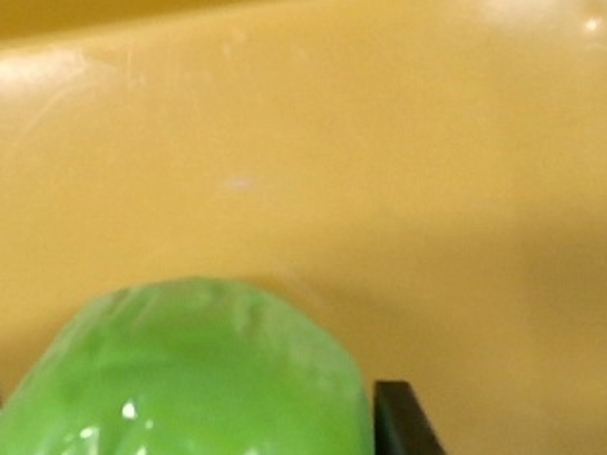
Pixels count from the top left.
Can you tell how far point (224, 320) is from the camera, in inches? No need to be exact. 5 inches
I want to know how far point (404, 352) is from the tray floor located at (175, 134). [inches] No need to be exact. 3 inches
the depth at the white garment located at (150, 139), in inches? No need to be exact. The camera can't see the white garment from here.
